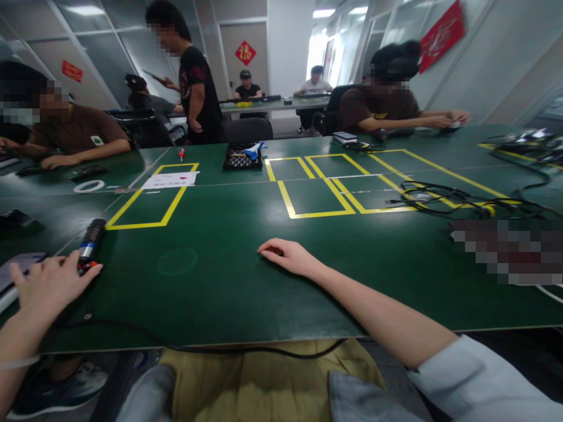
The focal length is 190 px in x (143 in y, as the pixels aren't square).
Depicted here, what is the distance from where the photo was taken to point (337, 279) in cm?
31.5

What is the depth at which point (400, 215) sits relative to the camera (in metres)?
0.574

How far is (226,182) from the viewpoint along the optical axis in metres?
0.741

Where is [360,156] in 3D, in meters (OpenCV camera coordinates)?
(0.390, -0.366, 1.004)

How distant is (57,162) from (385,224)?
1580 mm

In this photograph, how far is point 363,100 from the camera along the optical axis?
128.9 cm

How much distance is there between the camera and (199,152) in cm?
108.2

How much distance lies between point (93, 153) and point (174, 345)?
1.369 metres

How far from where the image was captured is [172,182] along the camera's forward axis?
2.441 feet

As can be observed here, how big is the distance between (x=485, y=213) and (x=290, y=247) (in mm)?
561

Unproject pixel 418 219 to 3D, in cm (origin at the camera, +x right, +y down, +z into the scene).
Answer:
(36.9, 3.4, 56.2)

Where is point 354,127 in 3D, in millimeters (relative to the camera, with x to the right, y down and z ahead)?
(490, -762, 1365)

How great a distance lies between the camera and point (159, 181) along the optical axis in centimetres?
74.5

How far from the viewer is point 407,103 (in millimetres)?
1361

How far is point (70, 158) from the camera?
92.1cm

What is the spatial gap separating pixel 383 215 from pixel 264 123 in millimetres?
1563
